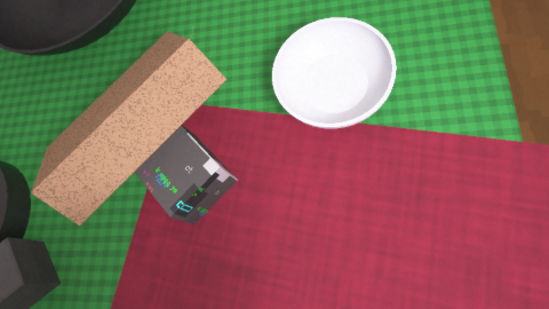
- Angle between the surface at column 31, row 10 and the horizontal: 36 degrees
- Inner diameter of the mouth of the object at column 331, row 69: 79mm
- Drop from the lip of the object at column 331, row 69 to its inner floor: 20mm
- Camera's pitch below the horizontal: 69 degrees
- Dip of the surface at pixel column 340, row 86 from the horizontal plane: 0 degrees
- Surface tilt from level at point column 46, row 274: 90 degrees
